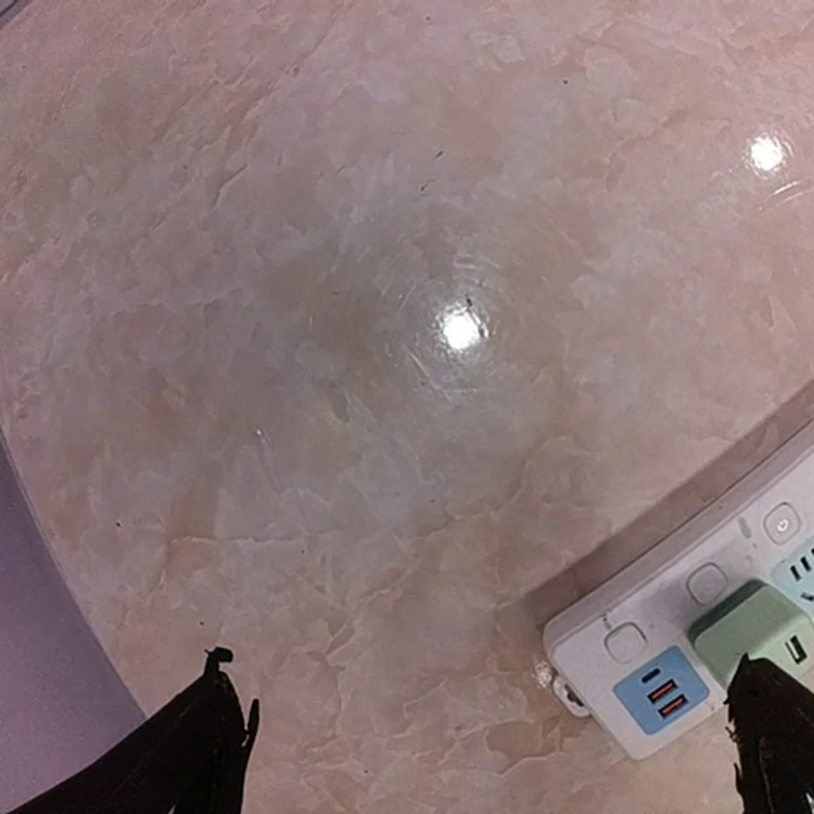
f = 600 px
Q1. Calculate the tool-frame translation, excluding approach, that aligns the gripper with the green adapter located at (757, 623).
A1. 4.1 inches to the right, then 2.9 inches down

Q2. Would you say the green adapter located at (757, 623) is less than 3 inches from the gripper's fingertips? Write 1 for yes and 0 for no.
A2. 0

